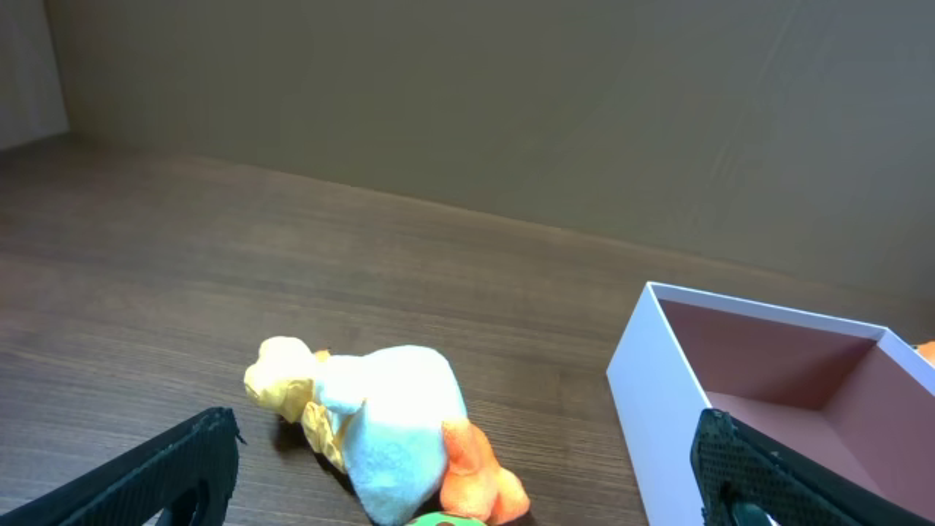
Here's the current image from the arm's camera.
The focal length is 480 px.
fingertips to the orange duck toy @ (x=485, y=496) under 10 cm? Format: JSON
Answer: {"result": false}
